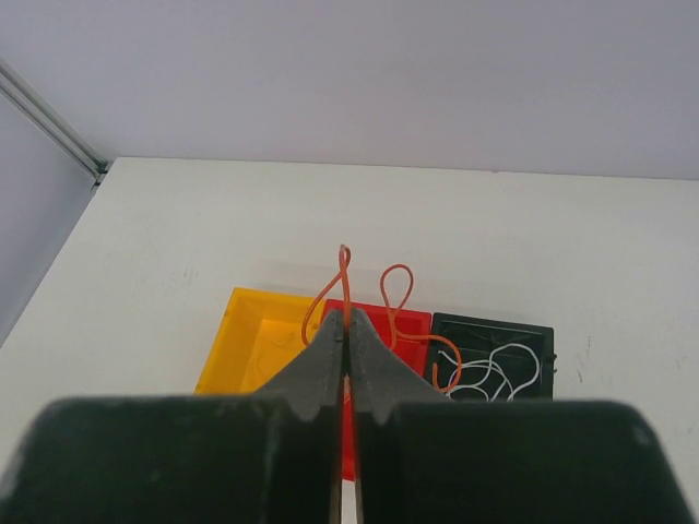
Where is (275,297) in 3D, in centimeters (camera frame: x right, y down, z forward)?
(-9.0, 3.5, 50.9)

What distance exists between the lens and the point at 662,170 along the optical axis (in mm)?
556

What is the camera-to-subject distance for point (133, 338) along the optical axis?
0.608 m

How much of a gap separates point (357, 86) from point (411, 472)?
57.9cm

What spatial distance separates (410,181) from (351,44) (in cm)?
21.7

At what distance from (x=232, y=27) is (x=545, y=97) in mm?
389

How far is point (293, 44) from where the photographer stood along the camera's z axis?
20.41 inches

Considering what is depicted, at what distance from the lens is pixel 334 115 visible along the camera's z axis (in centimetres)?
60.4

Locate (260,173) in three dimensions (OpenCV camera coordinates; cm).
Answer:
(-15.3, -16.0, 72.0)

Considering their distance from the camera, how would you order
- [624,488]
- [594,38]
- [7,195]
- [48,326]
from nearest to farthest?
[624,488], [594,38], [48,326], [7,195]

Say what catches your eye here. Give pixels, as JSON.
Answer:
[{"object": "orange-red cable", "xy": [400, 286]}]

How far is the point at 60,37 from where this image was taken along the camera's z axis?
1.951 feet

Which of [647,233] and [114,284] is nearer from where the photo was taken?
[647,233]

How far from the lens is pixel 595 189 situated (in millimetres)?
576

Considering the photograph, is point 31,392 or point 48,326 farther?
point 48,326

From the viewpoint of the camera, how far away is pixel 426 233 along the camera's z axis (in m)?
0.596

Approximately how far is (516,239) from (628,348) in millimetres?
182

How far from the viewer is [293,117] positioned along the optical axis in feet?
2.056
